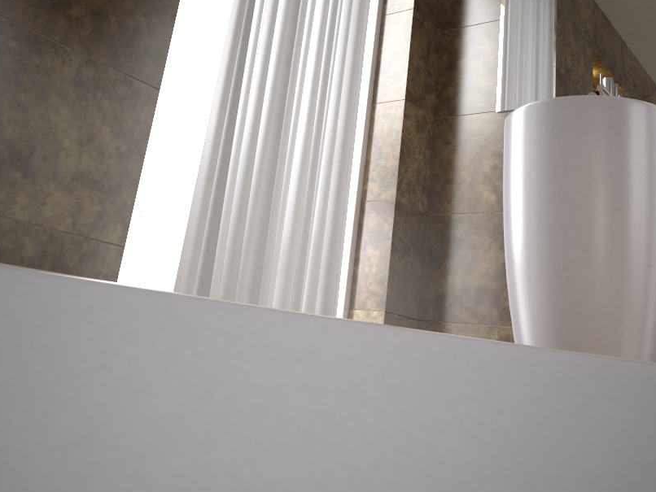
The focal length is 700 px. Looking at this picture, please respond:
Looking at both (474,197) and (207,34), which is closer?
(474,197)

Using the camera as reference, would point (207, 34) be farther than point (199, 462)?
Yes

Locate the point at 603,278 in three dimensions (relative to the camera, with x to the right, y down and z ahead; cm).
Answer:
(64, 7, 169)

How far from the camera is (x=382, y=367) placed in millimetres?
477

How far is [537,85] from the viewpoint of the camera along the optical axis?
2.30 metres

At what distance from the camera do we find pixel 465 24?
2.53 meters

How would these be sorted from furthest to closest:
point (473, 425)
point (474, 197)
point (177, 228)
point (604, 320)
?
1. point (177, 228)
2. point (474, 197)
3. point (604, 320)
4. point (473, 425)

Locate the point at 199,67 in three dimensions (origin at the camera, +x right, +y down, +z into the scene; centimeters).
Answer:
(-54, -74, 287)

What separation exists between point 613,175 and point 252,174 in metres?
0.87

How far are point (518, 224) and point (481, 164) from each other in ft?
1.96

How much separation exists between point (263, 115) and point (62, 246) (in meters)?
0.61

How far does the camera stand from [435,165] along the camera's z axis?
2.50 metres

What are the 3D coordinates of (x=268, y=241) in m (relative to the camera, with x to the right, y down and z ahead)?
(-0.15, -0.02, 1.77)

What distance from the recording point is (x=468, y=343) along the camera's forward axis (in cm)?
51

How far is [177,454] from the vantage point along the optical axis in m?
0.39

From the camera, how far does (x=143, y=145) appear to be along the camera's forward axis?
1529 mm

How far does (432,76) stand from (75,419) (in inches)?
91.9

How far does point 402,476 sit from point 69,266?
3.67 feet

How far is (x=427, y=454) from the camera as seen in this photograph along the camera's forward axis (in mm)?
445

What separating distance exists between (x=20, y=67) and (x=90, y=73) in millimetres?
152

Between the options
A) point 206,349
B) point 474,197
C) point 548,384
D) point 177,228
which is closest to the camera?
point 206,349

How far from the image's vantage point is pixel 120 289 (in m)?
0.44
